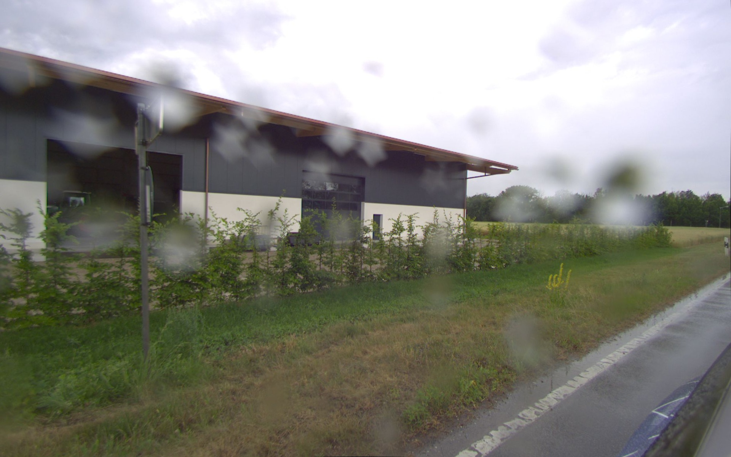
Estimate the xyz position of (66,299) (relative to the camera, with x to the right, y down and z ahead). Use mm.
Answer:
(-4251, 1056, 5469)

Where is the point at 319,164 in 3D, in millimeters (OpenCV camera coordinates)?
(-3019, -4203, 27824)

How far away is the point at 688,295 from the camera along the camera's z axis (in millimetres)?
8084

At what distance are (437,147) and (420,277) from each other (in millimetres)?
19973

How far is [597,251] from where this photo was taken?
1945cm

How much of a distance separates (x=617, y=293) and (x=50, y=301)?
9.69 m

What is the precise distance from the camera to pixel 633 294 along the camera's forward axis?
23.6 ft

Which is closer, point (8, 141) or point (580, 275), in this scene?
point (580, 275)

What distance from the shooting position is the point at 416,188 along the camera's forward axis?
1373 inches

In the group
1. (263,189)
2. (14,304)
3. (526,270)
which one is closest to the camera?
(14,304)

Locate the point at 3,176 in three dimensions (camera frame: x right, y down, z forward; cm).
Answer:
(-1595, -205, 1687)

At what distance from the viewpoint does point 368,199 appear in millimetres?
31085

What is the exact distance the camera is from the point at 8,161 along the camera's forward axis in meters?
17.0

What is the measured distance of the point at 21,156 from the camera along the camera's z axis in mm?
17216

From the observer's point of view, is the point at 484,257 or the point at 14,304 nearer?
the point at 14,304

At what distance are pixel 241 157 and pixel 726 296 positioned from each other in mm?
22776

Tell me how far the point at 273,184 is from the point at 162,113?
2255cm

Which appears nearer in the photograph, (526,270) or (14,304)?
(14,304)

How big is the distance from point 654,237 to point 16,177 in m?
38.8

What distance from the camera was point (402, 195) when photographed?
3377 centimetres

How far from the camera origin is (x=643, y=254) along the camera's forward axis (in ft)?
70.9

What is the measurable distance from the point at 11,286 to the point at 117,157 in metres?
39.0

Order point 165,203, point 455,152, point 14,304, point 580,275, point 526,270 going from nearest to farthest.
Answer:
point 14,304
point 580,275
point 526,270
point 455,152
point 165,203
